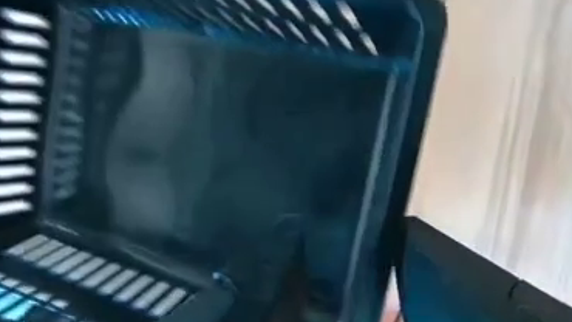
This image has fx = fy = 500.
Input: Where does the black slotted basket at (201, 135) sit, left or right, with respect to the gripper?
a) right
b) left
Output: b)
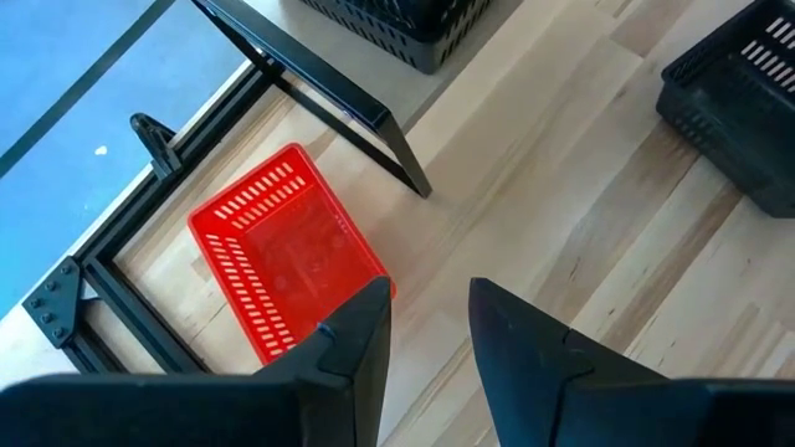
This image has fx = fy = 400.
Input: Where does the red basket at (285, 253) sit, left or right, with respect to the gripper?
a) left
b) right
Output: a)
